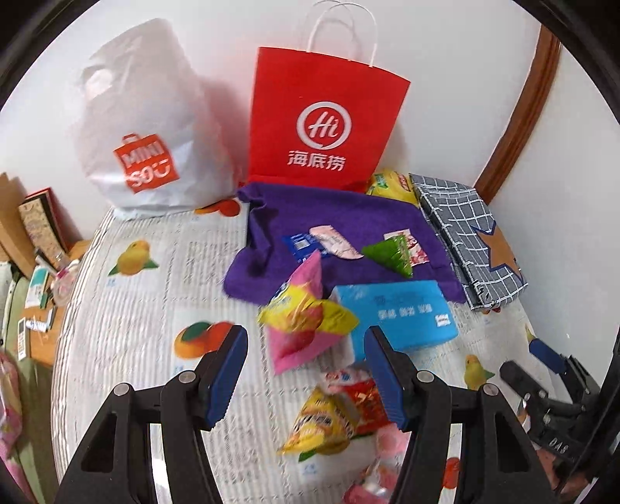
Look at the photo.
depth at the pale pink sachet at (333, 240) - 34.5 centimetres.
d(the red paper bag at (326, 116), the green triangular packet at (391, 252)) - 22.5 centimetres.
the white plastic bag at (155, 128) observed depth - 21.8 centimetres.
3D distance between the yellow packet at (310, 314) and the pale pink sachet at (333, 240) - 15.7 centimetres.
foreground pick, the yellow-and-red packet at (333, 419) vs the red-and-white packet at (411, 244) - The yellow-and-red packet.
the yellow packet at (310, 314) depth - 21.6 centimetres.
